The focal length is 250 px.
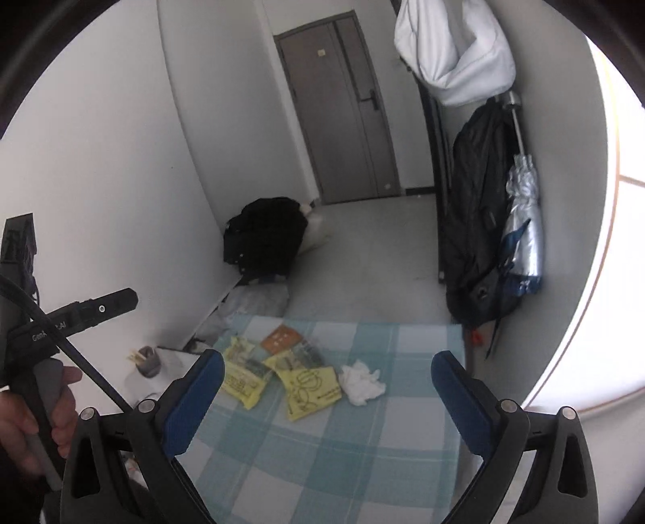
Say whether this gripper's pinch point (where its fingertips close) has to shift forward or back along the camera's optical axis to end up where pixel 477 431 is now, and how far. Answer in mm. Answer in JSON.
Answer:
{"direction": "back", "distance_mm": 70}

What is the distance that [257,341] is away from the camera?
436 mm

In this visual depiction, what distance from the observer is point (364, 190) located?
2.388 metres

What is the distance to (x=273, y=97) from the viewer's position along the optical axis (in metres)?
1.792

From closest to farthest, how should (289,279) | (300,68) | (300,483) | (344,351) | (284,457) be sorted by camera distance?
(300,483) → (284,457) → (344,351) → (289,279) → (300,68)

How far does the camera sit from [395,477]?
0.198 meters

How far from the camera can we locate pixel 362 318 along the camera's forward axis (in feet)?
3.395

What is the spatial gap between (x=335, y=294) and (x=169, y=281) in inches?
31.78

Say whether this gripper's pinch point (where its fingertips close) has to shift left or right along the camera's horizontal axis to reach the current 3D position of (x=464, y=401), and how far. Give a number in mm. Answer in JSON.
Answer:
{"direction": "right", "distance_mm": 47}

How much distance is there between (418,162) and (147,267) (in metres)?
2.263

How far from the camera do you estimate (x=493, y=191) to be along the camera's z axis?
1.059ft

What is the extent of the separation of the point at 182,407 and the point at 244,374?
302 millimetres

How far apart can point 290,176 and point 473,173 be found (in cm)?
204.8

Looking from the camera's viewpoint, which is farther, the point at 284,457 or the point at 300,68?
the point at 300,68

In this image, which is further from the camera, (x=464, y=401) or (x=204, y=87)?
(x=204, y=87)

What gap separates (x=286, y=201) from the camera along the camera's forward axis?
131.2 cm

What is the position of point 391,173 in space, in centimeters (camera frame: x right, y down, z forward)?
(60.9, -102.6, 219.7)

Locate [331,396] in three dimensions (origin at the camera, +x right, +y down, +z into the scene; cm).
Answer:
(0.4, 15.3, 30.0)

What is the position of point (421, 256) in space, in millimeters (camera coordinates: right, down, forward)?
(510, -128, 1304)

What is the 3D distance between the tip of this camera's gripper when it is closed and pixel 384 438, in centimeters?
19.8

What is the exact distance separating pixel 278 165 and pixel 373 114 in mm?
994

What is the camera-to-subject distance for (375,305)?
1.079 meters

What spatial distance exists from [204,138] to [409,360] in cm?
149.3

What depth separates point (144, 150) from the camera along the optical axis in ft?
2.558

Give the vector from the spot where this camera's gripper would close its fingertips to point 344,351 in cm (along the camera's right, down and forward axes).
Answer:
(2.4, 7.3, 24.3)

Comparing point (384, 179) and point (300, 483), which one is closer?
point (300, 483)

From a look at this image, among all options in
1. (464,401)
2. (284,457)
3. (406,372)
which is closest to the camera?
(464,401)
